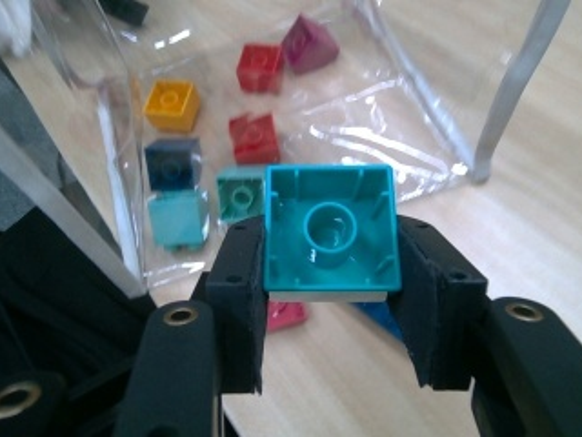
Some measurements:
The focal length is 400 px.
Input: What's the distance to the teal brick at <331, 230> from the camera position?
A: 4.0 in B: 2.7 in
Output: A
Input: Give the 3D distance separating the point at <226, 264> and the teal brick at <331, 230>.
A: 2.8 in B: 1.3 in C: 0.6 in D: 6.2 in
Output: B
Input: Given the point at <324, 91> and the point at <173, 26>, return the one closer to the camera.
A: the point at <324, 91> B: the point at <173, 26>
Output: A
